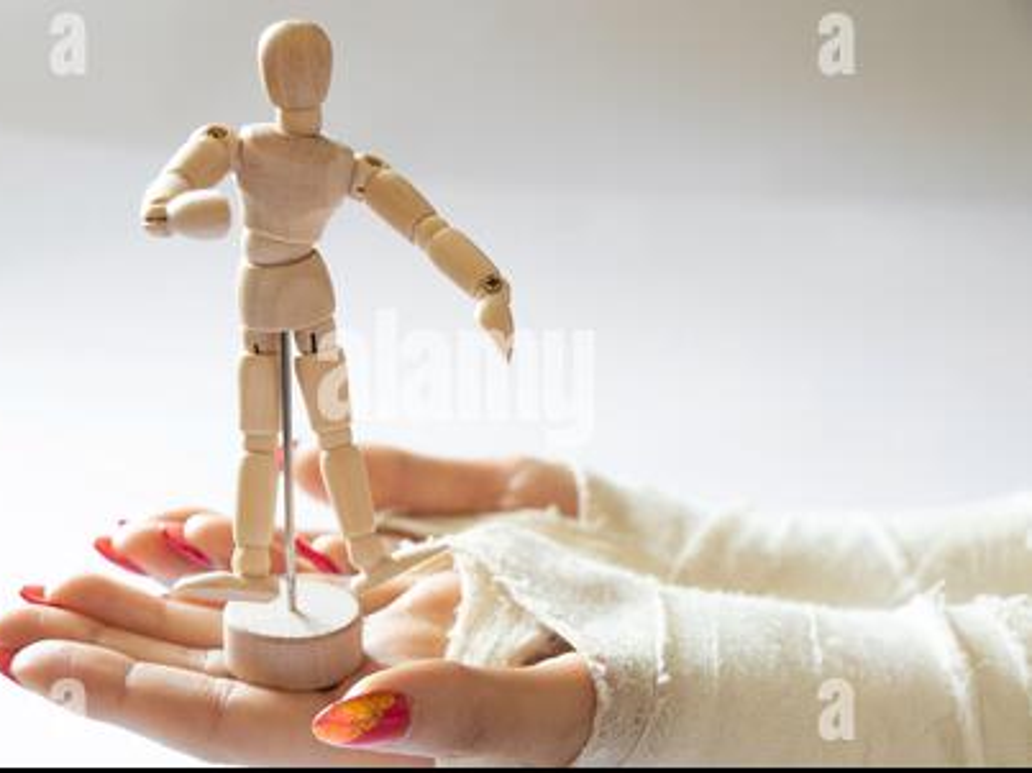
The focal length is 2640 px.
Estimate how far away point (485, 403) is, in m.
0.942
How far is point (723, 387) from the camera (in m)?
0.968
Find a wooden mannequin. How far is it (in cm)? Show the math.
Position in the image: (298, 308)
Opposite edges: (298, 21), (298, 687)
Size in pixels = 687 - 21 = 666 px
Real size ≈ 16.3 cm
Depth = focal length · real size / size in pixels = 2640 · 16.3 / 666 = 64.6 cm
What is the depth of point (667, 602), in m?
0.702
